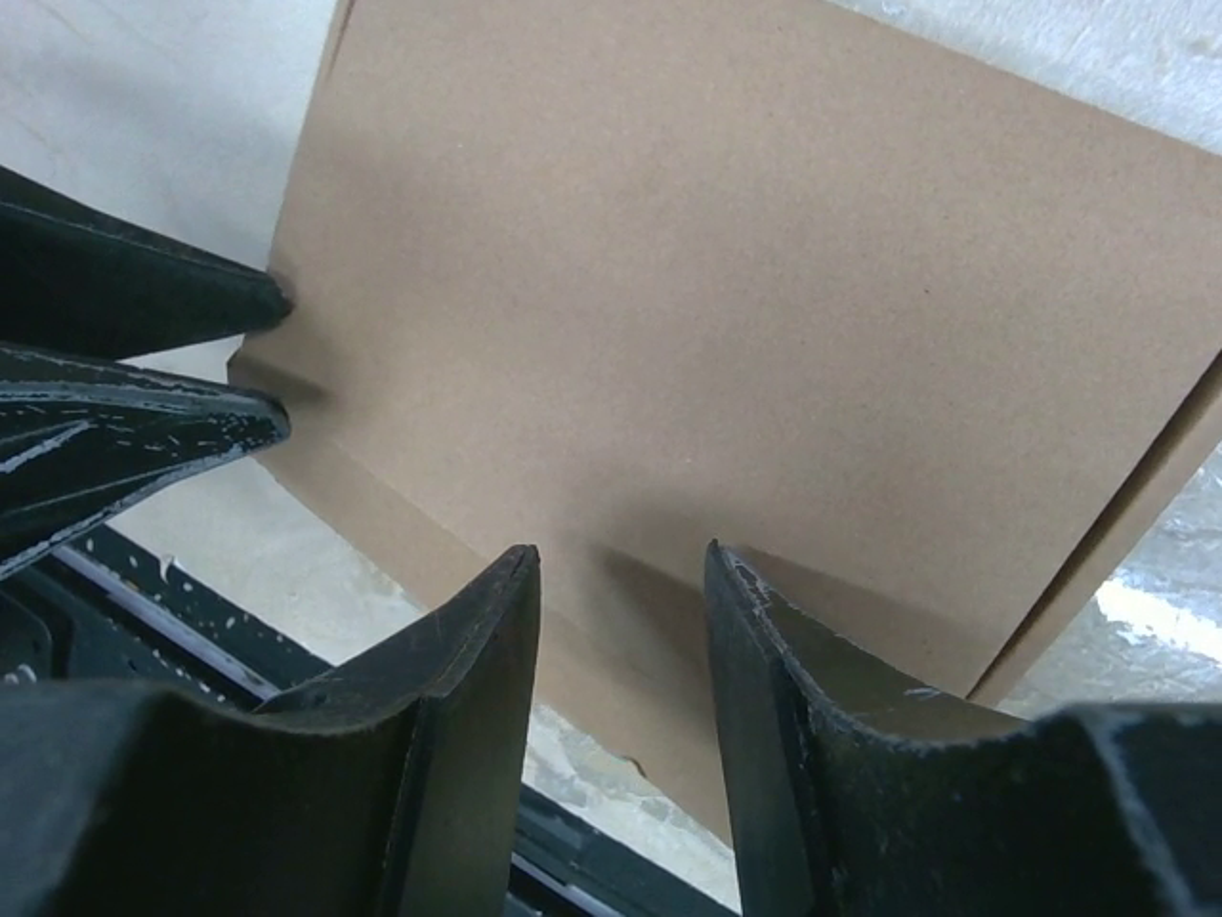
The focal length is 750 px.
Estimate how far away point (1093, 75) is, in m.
0.14
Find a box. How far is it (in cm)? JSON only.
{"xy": [764, 308], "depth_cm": 14.4}
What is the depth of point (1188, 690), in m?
0.16
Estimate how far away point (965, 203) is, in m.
0.13
